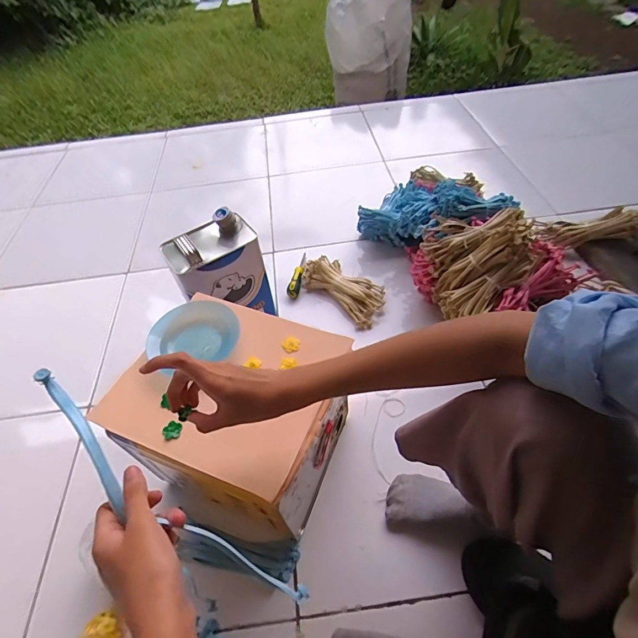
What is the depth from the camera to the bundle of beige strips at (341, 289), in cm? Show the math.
Edges: (305, 264), (381, 312)
Real size parallel to the image plane ~ 21.3 cm
Size in the image = sqrt((381 - 305)**2 + (312 - 264)**2) = 90 px
Focal length ~ 390 px
Depth = focal length * real size / size in the image = 390 * 21.3 / 90 = 92.3 cm
